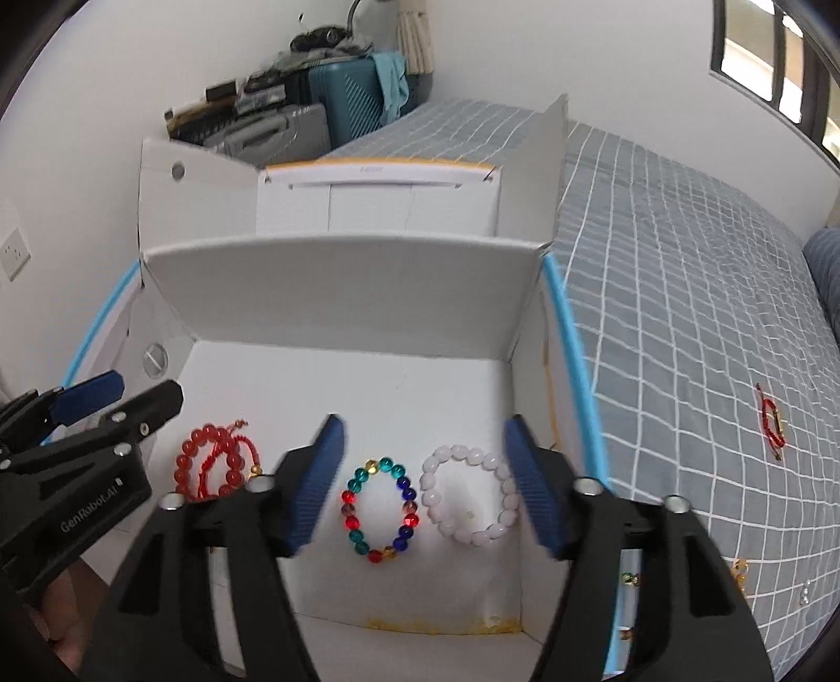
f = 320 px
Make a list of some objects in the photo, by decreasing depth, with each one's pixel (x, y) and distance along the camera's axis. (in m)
1. light blue cloth: [390, 66]; 0.746 m
2. teal suitcase: [350, 93]; 0.695 m
3. gray suitcase: [290, 134]; 0.620 m
4. white cardboard box: [424, 307]; 0.237 m
5. red bead bracelet: [223, 439]; 0.213 m
6. colorful bead bracelet: [400, 544]; 0.181 m

